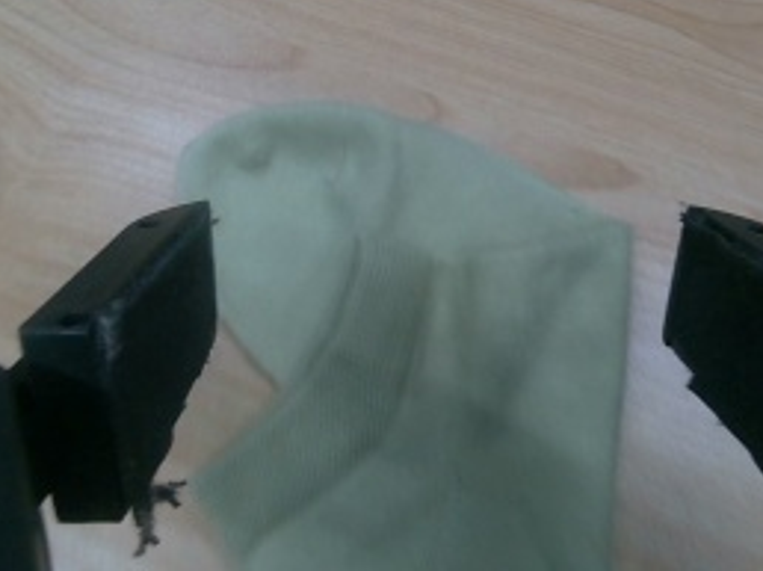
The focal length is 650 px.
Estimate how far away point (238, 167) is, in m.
0.163
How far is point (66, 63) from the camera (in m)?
0.177
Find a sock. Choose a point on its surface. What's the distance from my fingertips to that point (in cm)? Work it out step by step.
Where the fingertips would meet: pixel (428, 253), depth ≈ 11.2 cm
Sock: pixel (424, 276), depth ≈ 15.1 cm
Ahead = object depth − fingertip depth = 15.1 − 11.2 = 3.9 cm
Right of the fingertips ≈ 0.2 cm
Down from the fingertips ≈ 0.8 cm
Total distance = √(ahead² + right² + down²) = √(3.9² + 0.2² + 0.8²) = 4.0 cm
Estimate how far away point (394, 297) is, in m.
0.149
